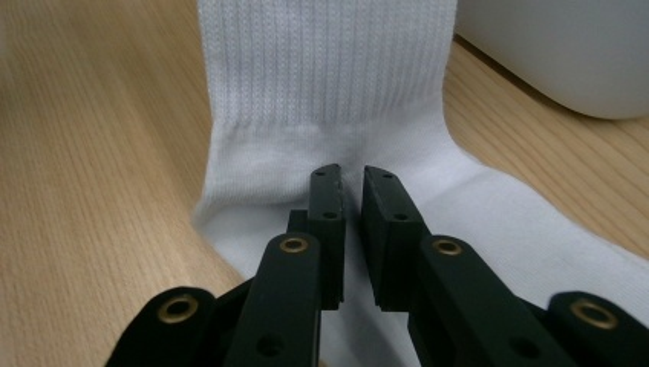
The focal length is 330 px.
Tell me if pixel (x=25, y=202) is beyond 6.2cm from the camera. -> Yes
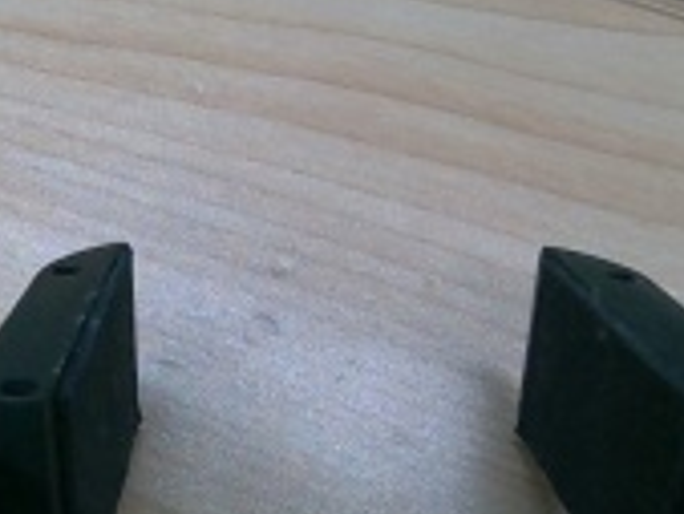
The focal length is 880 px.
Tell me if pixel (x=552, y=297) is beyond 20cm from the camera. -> No
